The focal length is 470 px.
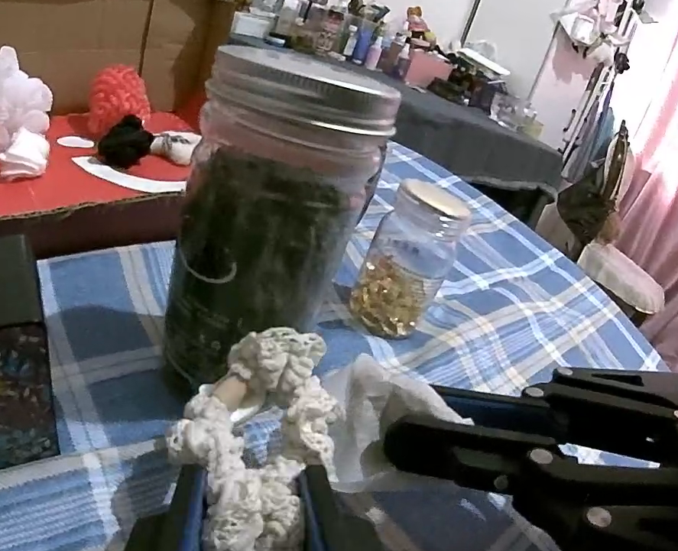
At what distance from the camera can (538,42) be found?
168.2 centimetres

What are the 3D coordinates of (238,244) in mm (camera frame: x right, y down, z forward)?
(-29, -9, 137)

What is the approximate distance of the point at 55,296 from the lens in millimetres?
179

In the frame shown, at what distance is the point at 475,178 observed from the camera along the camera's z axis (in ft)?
4.325

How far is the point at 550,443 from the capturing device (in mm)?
122

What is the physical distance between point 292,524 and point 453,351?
0.175m

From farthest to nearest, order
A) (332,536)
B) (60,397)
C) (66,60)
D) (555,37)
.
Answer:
1. (555,37)
2. (66,60)
3. (60,397)
4. (332,536)

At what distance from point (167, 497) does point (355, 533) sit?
0.077 m

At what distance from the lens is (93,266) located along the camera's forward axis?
0.651 ft

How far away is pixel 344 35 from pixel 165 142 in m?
1.209

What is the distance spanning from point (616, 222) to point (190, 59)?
7.046 feet

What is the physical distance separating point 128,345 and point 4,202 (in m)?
0.144

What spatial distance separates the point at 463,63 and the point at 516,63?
0.984 ft

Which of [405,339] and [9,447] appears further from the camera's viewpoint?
[405,339]

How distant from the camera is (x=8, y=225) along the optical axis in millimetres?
162

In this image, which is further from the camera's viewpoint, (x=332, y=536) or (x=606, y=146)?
(x=606, y=146)

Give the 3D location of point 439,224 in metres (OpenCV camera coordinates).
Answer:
(0.049, -0.026, 0.224)

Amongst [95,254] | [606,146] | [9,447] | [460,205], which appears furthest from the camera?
[606,146]

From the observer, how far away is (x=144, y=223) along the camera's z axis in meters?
0.216

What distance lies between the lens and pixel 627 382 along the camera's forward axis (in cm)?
16.8

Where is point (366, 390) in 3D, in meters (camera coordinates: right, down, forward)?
(0.009, 0.037, 0.149)

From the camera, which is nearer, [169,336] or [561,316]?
[169,336]

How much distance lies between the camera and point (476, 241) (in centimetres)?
44.7
